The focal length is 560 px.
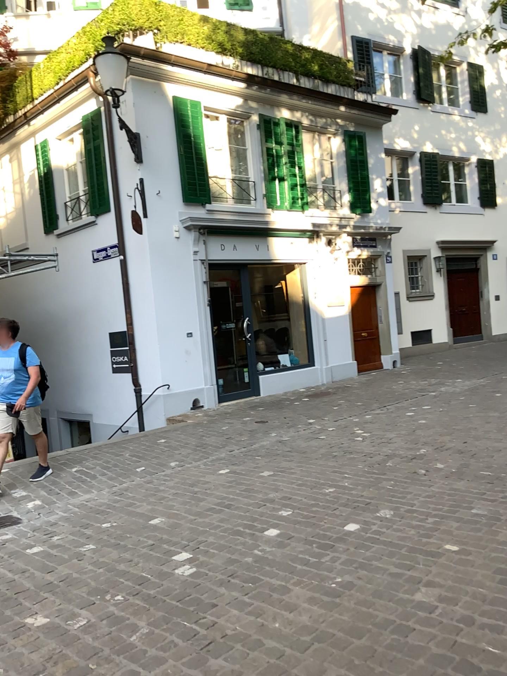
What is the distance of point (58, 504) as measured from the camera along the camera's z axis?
16.4ft

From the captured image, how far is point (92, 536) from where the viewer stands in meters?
3.97

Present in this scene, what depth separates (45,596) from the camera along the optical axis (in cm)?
299

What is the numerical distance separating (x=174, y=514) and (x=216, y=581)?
4.42ft

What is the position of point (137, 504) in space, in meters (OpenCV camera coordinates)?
(-0.96, 1.45, 4.71)

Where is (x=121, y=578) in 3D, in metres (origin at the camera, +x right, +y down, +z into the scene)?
(-0.73, 1.39, 3.15)

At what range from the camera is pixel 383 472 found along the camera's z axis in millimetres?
4707

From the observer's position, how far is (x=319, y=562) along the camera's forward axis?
3088mm

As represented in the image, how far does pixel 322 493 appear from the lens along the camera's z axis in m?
4.34

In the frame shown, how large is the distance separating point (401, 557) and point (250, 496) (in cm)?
173

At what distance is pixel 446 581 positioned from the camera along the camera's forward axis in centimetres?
271

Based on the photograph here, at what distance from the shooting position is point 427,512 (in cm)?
365

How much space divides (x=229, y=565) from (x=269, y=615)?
0.65 metres

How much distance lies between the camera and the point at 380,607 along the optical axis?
8.30 feet

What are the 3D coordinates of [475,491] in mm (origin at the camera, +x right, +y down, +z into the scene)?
(1569, 1129, 3961)
